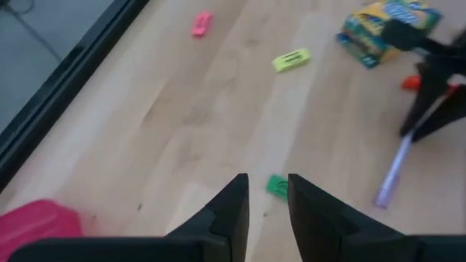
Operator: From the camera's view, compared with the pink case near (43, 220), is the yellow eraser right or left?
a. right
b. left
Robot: a. right
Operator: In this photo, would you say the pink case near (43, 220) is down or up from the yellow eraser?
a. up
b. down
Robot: b. down
